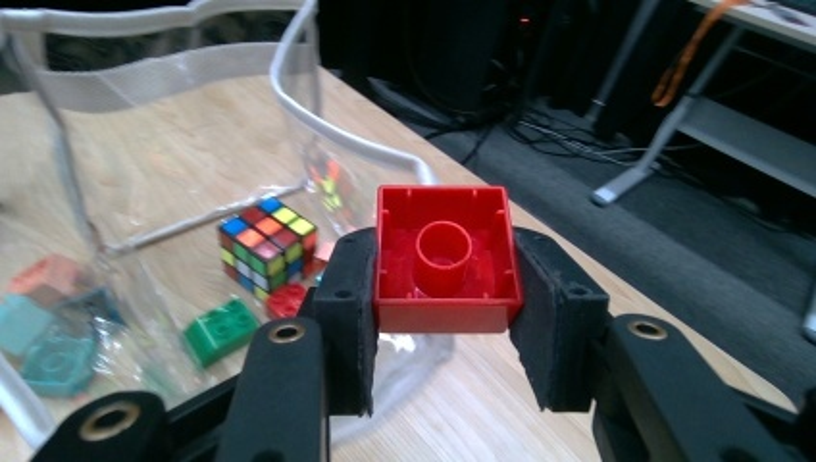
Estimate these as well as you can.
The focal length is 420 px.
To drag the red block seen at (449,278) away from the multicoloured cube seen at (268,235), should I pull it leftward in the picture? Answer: no
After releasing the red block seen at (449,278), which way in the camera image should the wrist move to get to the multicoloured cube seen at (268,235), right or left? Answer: left
